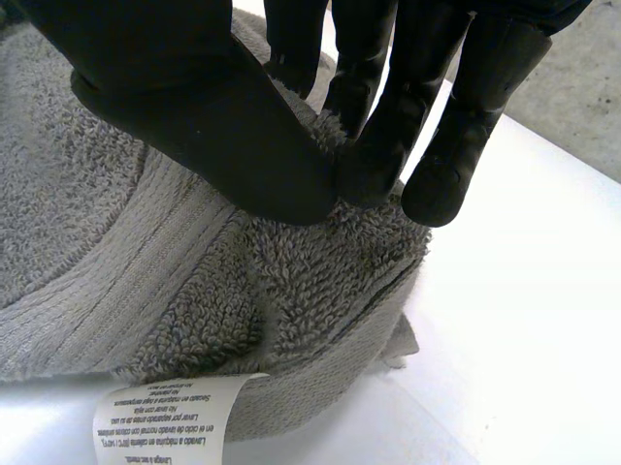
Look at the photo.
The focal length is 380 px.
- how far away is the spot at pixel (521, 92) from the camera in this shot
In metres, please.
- 0.562 meters.
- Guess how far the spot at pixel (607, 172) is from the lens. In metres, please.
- 0.530 meters.
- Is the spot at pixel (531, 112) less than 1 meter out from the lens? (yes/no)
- Yes.
